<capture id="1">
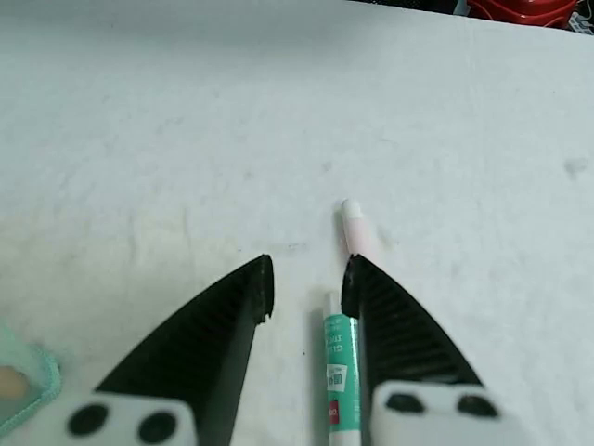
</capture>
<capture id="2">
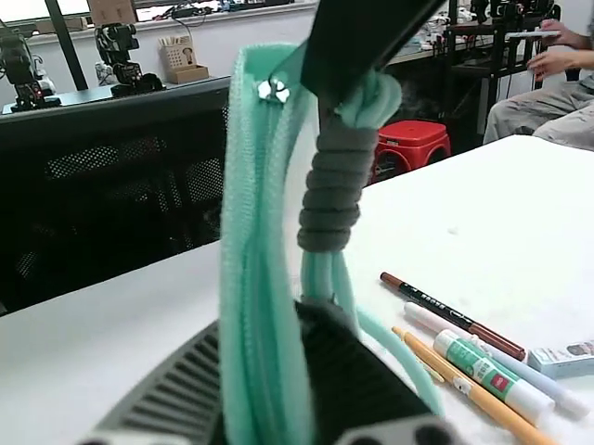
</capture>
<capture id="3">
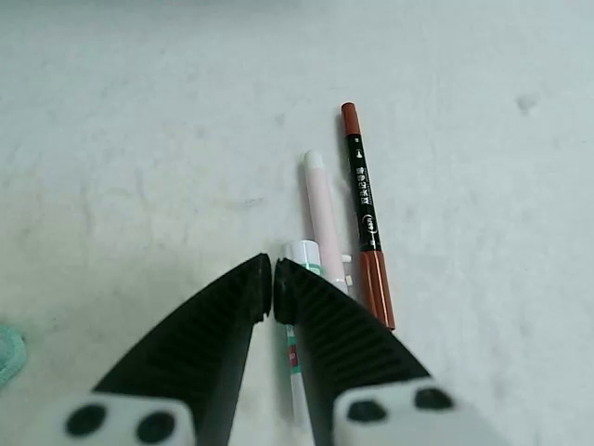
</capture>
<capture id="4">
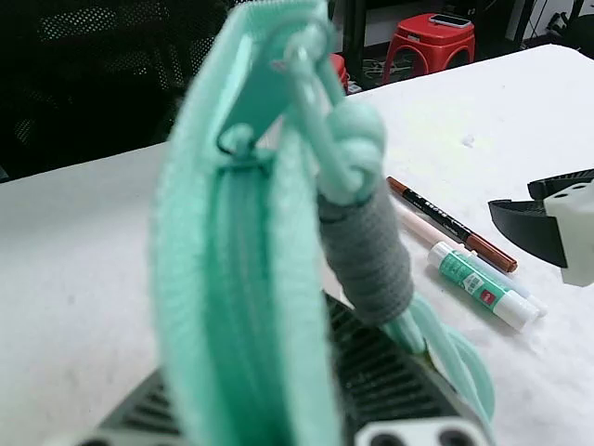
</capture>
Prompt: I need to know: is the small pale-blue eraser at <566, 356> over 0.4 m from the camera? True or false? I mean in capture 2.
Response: false

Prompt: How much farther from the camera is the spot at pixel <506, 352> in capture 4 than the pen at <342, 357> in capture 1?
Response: 0.052 m

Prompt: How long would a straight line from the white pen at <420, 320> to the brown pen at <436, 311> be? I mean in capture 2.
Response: 0.017 m

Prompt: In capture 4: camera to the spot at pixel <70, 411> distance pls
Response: 0.269 m

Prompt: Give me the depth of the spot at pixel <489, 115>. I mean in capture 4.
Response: 0.527 m

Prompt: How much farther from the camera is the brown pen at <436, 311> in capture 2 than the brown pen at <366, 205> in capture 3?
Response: 0.089 m

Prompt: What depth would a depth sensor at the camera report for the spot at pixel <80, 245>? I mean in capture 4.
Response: 0.380 m

